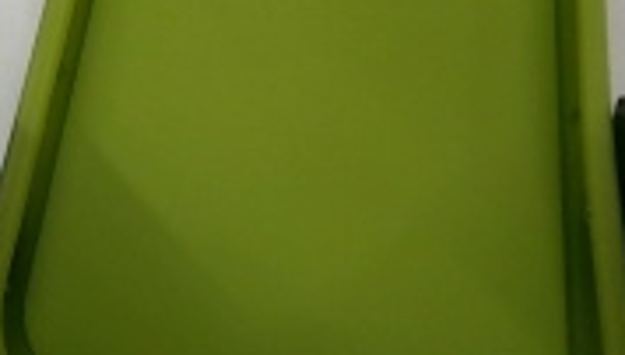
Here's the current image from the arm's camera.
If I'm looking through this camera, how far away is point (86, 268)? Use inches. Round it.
3in
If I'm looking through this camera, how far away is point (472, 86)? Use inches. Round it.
4in
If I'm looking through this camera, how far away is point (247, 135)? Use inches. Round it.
4in
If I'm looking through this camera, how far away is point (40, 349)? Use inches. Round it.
3in
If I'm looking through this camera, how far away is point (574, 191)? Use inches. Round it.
4in
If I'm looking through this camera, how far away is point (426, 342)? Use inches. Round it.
3in
